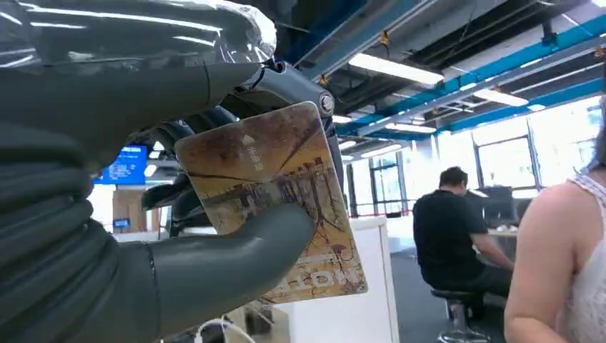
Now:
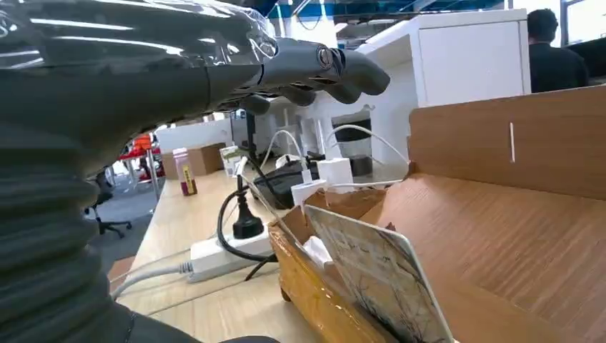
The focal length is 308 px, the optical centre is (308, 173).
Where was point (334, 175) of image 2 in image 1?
out of view
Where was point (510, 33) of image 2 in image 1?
[372, 237]
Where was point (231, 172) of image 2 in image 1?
hidden
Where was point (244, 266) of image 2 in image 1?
out of view
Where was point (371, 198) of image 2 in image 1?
out of view
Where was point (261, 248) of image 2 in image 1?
out of view
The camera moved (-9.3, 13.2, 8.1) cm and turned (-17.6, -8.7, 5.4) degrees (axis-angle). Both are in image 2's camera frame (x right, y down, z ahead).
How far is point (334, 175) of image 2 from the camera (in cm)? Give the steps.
In image 1: out of view, so can't triangulate
Depth ≈ 39.3 cm
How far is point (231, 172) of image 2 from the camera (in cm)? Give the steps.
In image 1: hidden, so can't triangulate
Depth ≈ 110.9 cm
